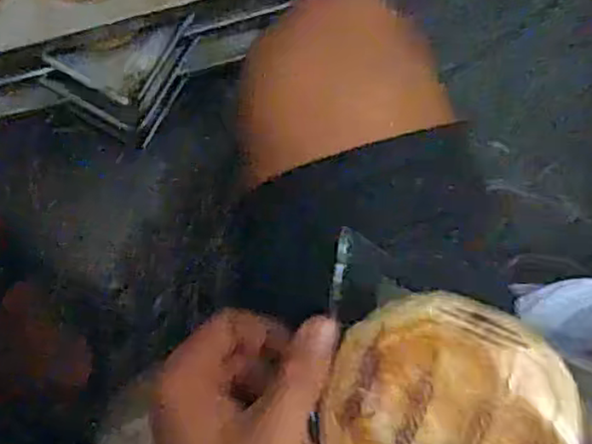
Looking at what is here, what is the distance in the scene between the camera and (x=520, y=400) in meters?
0.303

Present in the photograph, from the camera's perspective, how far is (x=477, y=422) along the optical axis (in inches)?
11.96

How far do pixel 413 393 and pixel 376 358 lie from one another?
0.064ft

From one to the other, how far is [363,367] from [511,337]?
6.0 cm

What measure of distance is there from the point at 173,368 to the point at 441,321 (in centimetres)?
12.8

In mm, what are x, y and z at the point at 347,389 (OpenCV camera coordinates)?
(19, 72, 313)

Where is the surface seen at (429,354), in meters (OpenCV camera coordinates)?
(0.052, 0.054, 0.307)

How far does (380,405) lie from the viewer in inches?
12.21

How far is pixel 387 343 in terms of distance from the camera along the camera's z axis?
0.310 m

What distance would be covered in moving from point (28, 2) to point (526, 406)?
45.6 cm

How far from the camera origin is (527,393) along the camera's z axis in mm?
304

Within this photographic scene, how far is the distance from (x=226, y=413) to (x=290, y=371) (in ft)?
0.119

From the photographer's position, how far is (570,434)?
306 millimetres

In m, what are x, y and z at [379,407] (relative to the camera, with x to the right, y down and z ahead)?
(0.031, 0.078, 0.310)

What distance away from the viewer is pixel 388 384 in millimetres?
309

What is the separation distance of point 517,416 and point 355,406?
0.203ft

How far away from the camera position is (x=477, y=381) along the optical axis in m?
0.304

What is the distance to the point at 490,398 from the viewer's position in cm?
30.3
